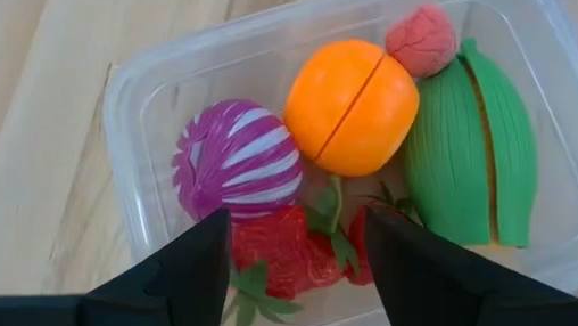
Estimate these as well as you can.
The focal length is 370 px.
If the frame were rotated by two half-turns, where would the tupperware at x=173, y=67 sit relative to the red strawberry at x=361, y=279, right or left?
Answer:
Left
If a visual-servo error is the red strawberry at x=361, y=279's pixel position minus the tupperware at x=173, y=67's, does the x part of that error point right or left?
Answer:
Right
